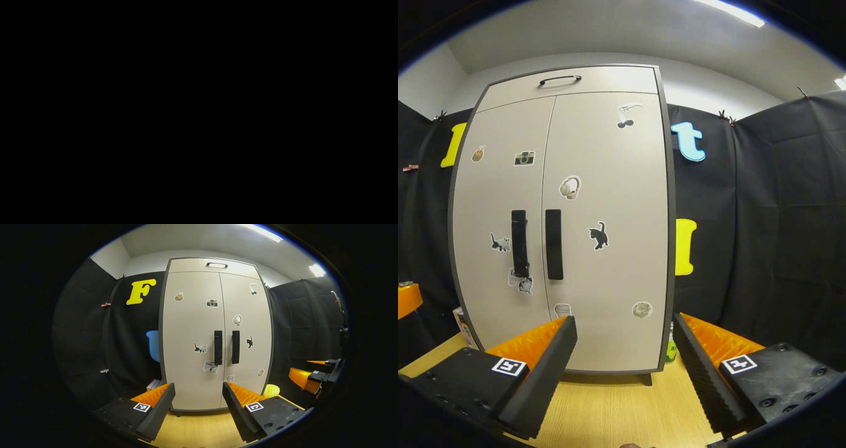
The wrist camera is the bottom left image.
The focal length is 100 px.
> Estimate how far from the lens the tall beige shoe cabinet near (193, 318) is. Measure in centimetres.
36.7 cm
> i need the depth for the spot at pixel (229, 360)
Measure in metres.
0.372 m
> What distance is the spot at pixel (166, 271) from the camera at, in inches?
14.4 in
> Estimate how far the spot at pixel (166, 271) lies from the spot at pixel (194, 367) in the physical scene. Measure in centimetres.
52.0 cm
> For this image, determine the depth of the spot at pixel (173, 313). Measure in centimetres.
36.5 cm
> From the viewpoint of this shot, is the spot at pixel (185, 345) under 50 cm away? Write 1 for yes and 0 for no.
1
